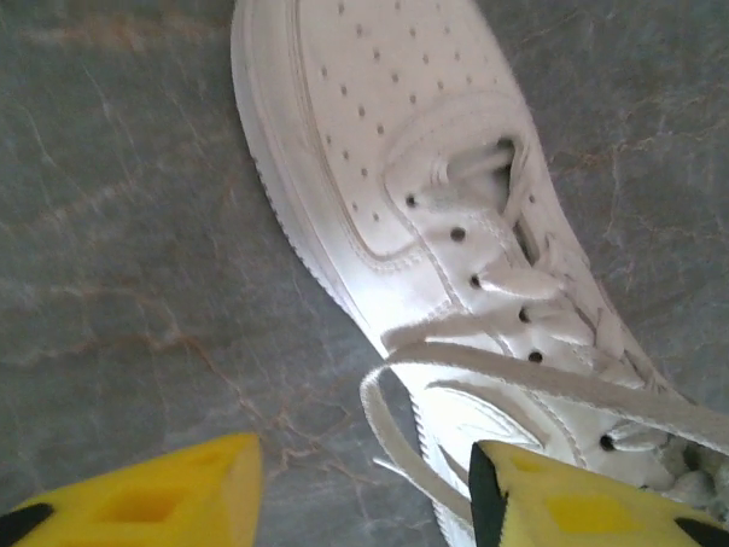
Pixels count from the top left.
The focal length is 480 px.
Looking through the wrist camera, the vertical separation between the gripper's forward line and the white sneaker is 57mm up.
Projected onto the approach axis, the distance from the fingertips to the white sneaker comes to 66mm.
The TCP must translate sideways to align with the white sneaker, by 5mm to the right.
